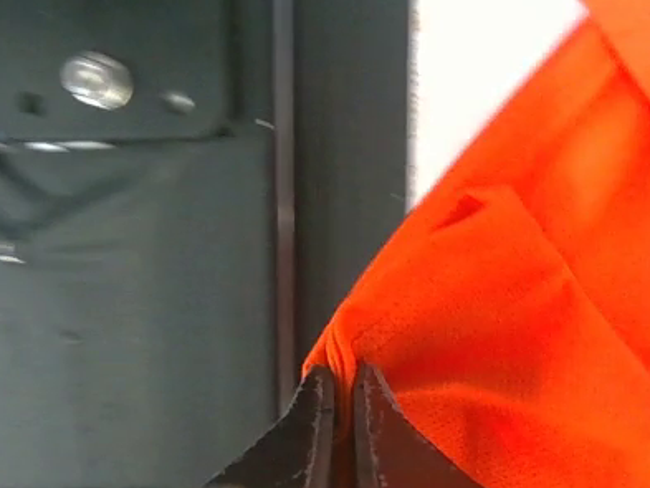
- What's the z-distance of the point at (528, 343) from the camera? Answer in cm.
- 16.2 cm, roughly.
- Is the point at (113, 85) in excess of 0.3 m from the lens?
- No.
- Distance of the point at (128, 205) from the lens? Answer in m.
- Approximately 0.184 m.
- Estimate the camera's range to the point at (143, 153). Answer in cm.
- Somewhere near 18.2 cm.
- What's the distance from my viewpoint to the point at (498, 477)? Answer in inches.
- 6.3 in.
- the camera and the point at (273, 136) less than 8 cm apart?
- No.
